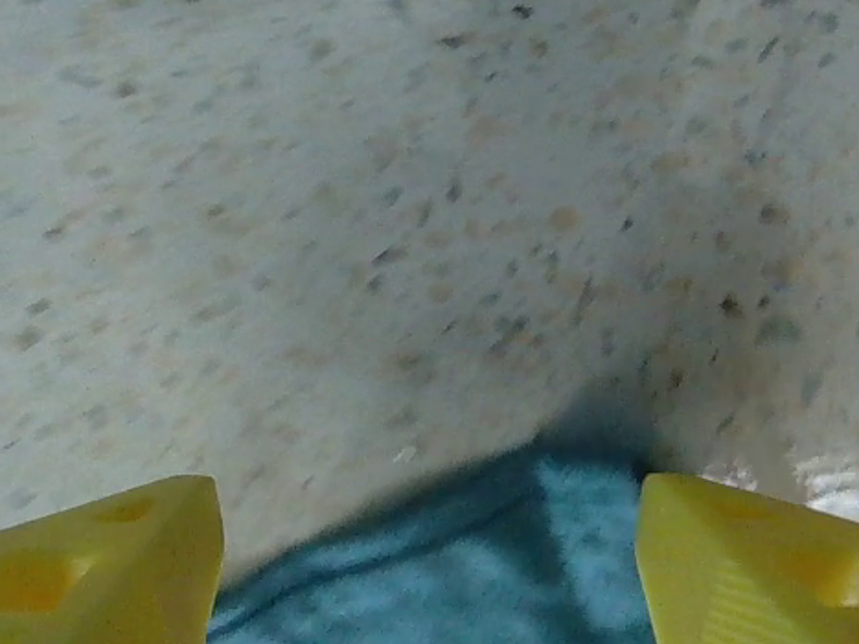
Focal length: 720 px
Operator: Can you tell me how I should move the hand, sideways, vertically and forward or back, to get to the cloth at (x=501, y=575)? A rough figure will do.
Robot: 1 centimeter right, then 3 centimeters down, then 1 centimeter forward
